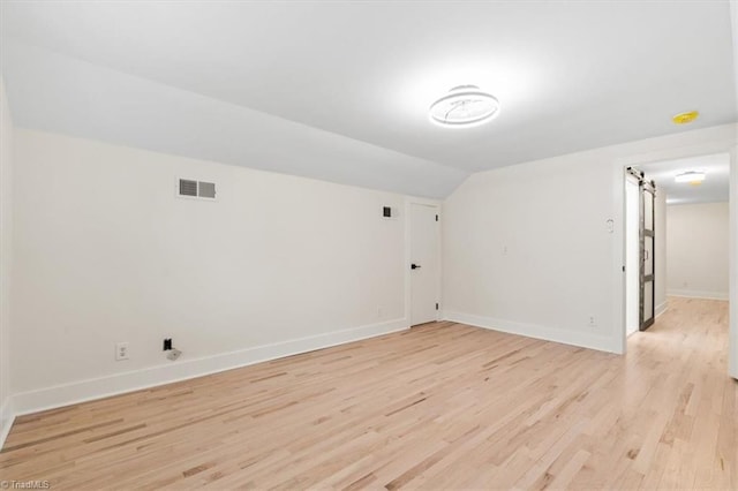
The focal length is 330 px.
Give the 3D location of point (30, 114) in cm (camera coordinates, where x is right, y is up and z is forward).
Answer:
(-249, 96, 242)

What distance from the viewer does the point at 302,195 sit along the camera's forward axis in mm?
4055

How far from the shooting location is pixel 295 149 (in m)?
3.58

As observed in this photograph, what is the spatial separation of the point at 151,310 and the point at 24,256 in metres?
0.96

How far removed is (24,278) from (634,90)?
4890mm

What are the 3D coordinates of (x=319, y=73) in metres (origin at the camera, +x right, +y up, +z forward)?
(-0.34, 1.21, 2.30)

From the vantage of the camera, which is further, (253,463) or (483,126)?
(483,126)

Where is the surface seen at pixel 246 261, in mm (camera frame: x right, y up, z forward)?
(-1341, -170, 3592)

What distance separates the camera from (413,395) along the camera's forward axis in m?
2.78

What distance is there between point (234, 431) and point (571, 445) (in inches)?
85.7

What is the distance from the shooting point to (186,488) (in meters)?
1.69

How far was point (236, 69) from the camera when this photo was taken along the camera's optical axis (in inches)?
89.1

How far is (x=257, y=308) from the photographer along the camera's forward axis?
367cm

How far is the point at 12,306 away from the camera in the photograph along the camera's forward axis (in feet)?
7.97

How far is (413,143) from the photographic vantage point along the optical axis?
3.84 meters

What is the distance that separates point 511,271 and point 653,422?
8.89ft

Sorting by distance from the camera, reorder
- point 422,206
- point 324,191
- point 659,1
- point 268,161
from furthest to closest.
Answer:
1. point 422,206
2. point 324,191
3. point 268,161
4. point 659,1

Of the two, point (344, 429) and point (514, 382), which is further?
point (514, 382)

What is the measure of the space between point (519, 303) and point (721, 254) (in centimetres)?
671

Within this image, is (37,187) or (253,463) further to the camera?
(37,187)

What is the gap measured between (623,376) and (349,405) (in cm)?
265

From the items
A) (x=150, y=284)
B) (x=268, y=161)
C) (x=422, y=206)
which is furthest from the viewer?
(x=422, y=206)

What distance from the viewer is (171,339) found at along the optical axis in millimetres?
3107
